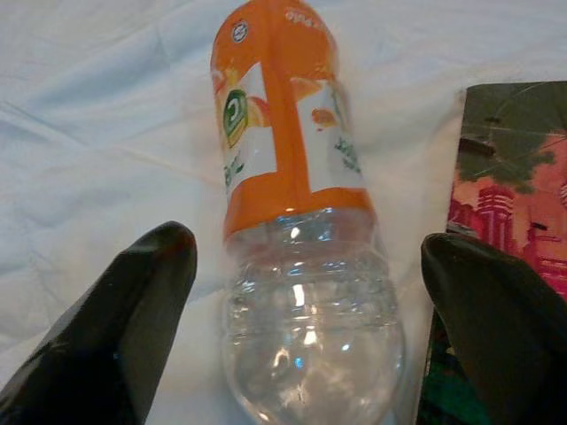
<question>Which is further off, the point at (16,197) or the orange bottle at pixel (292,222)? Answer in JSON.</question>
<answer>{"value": "point at (16,197)"}</answer>
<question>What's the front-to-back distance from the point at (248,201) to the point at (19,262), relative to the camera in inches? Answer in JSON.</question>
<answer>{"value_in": 1.9}</answer>
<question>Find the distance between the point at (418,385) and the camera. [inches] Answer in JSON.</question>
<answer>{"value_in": 4.4}</answer>
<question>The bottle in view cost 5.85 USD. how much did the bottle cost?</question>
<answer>5.85 USD</answer>
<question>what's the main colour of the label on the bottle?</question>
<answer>The label is mainly orange.</answer>
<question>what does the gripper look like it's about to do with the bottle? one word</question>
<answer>Grasping</answer>
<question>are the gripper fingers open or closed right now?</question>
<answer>Open</answer>
